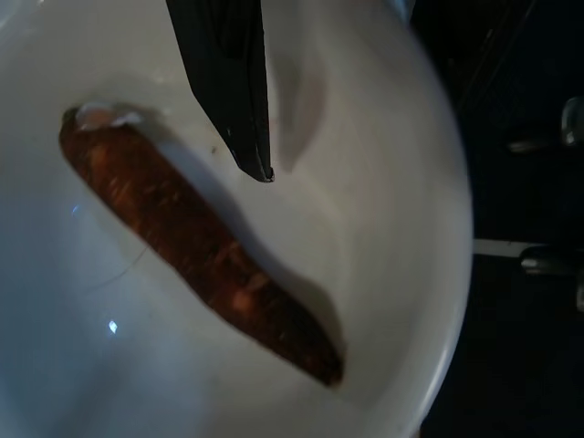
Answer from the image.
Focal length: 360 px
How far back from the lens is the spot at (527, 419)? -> approx. 823 mm
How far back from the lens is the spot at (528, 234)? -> approx. 802 mm
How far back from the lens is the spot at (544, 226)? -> approx. 793 mm
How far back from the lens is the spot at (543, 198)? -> approx. 789 mm
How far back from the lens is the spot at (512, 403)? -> approx. 831 mm
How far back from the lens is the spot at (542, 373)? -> approx. 813 mm
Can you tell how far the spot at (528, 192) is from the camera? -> approx. 795 mm
